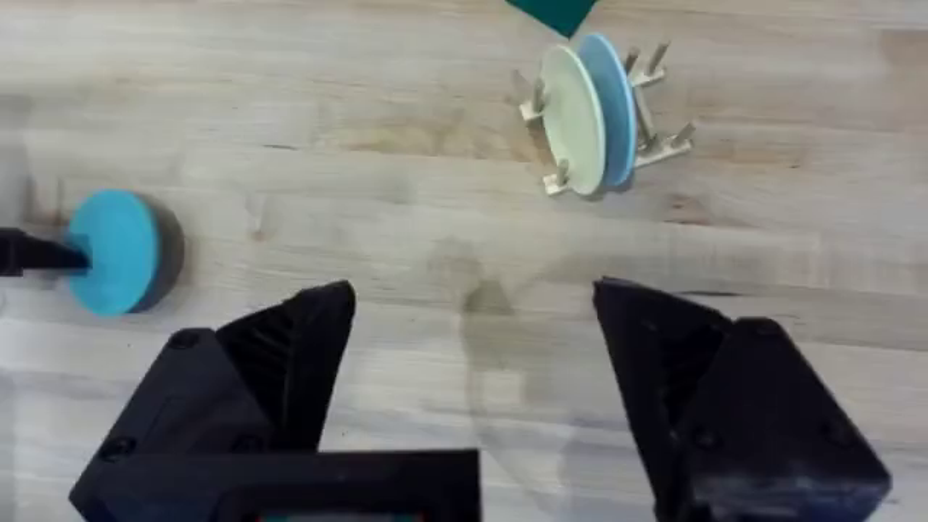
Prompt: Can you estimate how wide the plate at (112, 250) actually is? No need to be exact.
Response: 9 cm

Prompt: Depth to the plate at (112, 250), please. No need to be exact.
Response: 49 cm

